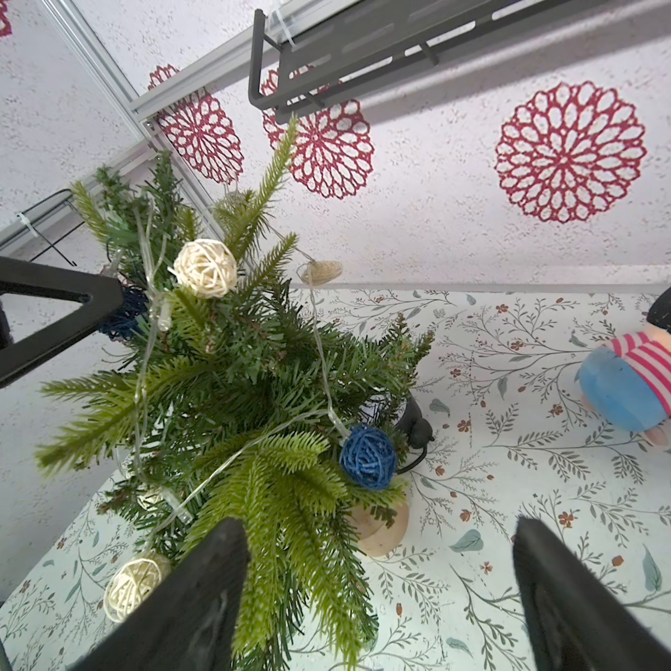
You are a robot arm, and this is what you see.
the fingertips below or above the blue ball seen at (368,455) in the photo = Below.
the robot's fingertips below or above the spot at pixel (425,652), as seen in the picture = Above.
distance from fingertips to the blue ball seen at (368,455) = 10.0cm.
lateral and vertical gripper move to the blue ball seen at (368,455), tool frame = 0.8cm to the left, 5.4cm down.
